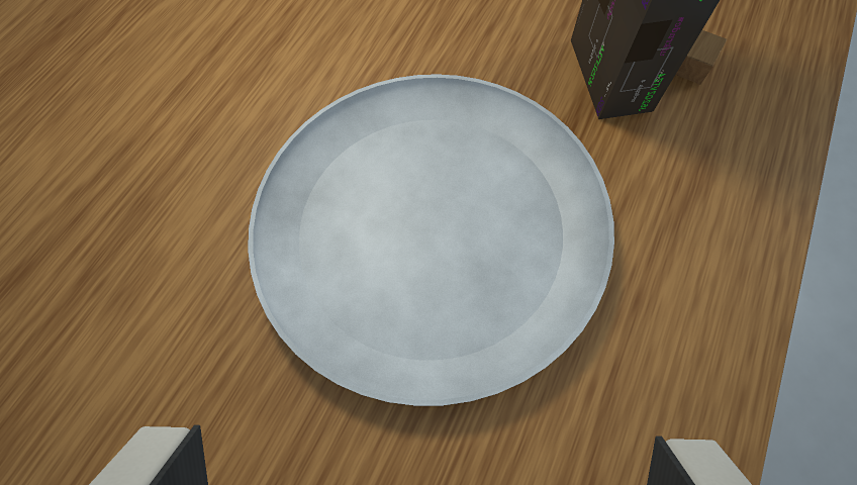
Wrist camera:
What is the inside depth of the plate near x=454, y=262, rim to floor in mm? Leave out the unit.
21
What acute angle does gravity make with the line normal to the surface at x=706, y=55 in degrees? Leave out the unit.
0
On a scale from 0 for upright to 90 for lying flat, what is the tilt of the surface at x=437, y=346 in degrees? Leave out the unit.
90
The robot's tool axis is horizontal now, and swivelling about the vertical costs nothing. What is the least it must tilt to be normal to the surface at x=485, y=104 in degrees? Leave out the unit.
59
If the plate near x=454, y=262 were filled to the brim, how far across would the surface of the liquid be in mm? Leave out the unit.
264
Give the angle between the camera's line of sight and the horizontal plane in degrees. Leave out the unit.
66
